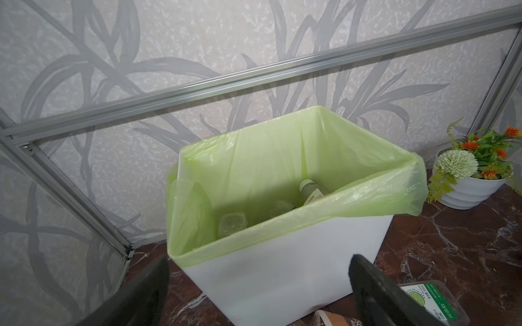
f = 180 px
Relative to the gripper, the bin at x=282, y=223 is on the right.
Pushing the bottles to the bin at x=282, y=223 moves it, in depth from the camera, closer
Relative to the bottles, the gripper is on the left.
